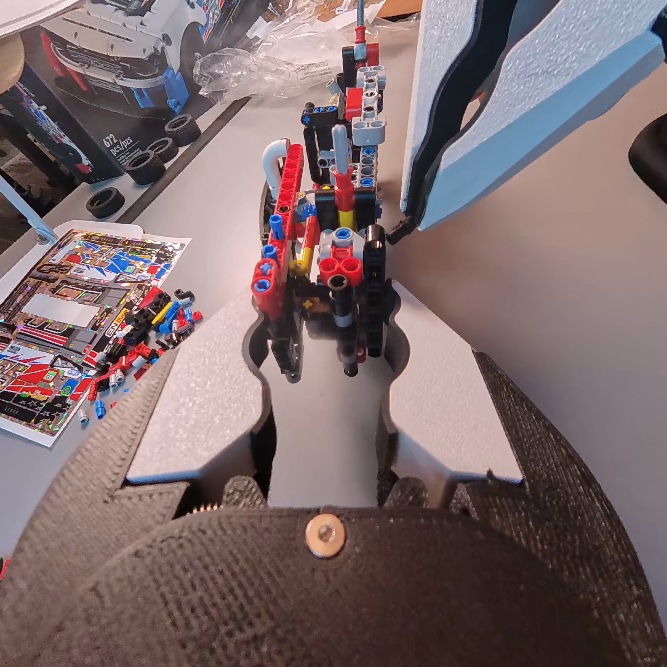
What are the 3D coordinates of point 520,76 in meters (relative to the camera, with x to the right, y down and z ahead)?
(0.043, -0.060, 0.072)

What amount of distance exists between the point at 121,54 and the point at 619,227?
544mm

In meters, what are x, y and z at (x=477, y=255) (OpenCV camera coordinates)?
(0.101, -0.057, 0.227)

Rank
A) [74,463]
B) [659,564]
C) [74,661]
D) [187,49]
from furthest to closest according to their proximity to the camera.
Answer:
[187,49]
[659,564]
[74,463]
[74,661]

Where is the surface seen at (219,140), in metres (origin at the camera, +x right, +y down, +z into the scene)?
(-0.153, -0.261, 0.415)

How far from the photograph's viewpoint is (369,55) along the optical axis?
201 mm

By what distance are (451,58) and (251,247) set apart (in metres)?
0.234

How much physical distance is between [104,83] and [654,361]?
579mm

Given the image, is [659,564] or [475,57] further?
[659,564]

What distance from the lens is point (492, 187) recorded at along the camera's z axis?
0.093 metres

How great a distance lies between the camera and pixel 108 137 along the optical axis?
39.9 centimetres

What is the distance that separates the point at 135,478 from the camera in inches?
2.48

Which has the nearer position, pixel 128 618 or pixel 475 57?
pixel 128 618

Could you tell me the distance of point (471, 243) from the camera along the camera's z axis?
9.15 inches

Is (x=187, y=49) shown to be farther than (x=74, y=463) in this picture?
Yes

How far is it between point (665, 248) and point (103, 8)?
576 mm

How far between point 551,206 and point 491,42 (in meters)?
0.190

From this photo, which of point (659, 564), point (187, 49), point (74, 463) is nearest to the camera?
point (74, 463)

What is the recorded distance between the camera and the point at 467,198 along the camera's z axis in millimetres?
96

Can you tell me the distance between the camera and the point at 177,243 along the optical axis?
1.044ft

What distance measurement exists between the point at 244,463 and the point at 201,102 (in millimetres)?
576

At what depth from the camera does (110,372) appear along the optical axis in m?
0.251

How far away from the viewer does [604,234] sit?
21.0 centimetres
